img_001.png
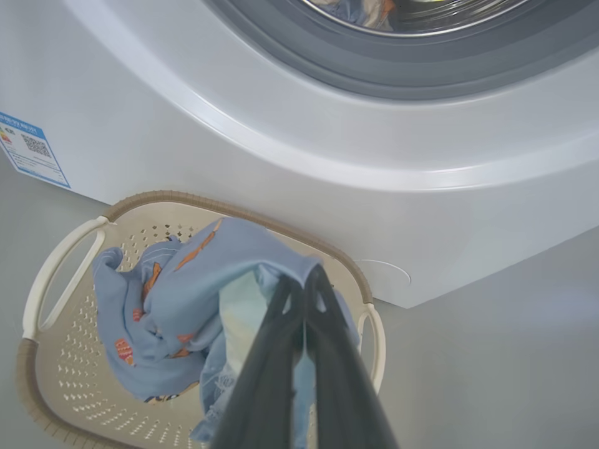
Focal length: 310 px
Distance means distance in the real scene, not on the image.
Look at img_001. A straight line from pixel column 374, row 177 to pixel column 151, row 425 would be 30 centimetres long.
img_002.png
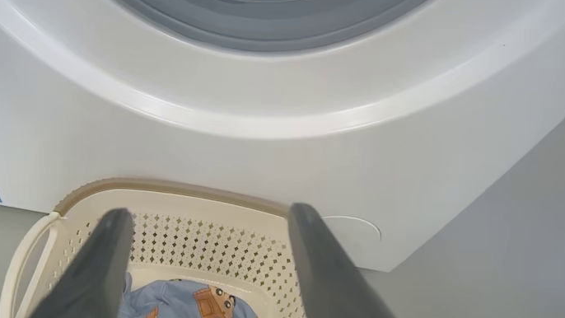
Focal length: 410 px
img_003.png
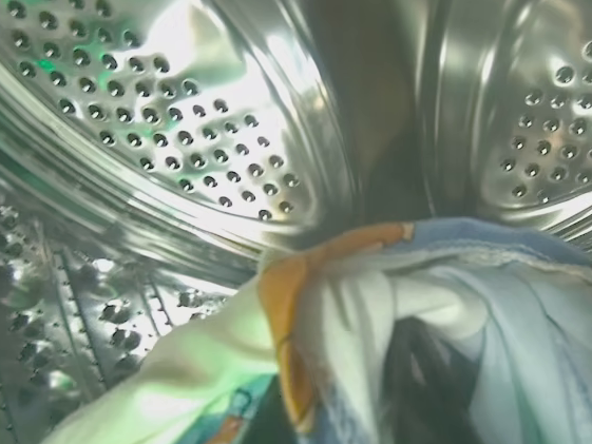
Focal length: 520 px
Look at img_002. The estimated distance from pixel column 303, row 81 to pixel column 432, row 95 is 10 centimetres.
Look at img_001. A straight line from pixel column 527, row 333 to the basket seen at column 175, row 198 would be 64 centimetres long.
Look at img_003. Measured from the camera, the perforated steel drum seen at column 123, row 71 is 29 centimetres away.
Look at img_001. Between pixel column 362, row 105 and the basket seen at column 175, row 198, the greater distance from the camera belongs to the basket seen at column 175, row 198.
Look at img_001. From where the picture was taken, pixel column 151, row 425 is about 28 centimetres away.
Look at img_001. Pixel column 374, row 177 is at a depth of 27 centimetres.
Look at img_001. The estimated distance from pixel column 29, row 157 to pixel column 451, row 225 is 46 centimetres.
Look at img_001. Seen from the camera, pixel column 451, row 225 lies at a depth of 29 centimetres.
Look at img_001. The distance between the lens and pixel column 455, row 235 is 30 centimetres.
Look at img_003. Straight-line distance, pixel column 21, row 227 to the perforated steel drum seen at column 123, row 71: 10 centimetres.
